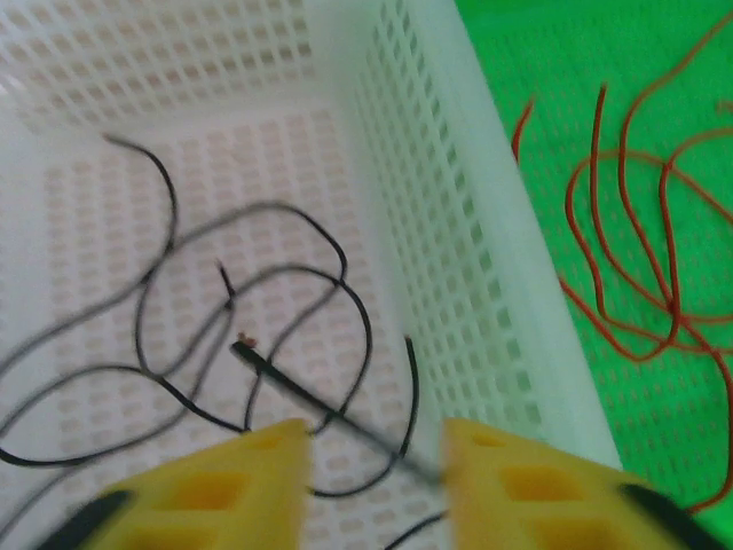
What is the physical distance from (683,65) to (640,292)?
0.496 ft

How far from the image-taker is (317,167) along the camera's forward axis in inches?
10.08

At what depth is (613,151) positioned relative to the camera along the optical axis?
0.853ft

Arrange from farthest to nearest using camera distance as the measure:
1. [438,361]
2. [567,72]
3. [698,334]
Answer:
[567,72] → [698,334] → [438,361]

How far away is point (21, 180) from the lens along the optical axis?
9.81 inches

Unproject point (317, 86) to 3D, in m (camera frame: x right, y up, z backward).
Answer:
(-0.029, 0.109, -0.261)

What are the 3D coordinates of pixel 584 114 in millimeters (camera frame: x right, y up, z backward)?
(130, 96, -268)

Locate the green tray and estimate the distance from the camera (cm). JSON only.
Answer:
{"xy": [641, 126], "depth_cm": 26.5}

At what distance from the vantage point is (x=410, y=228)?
0.205 m

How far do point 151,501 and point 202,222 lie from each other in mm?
205

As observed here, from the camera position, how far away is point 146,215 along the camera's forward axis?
9.80 inches

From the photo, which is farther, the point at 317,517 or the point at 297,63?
the point at 297,63

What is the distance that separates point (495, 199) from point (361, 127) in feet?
0.381

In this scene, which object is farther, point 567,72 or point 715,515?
point 567,72

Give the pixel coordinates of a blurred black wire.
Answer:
(300, 392)

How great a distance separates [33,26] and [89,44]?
0.022 meters

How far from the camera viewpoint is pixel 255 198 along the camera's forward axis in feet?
0.825

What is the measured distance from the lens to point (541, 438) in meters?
0.135

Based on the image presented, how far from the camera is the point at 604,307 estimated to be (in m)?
0.237
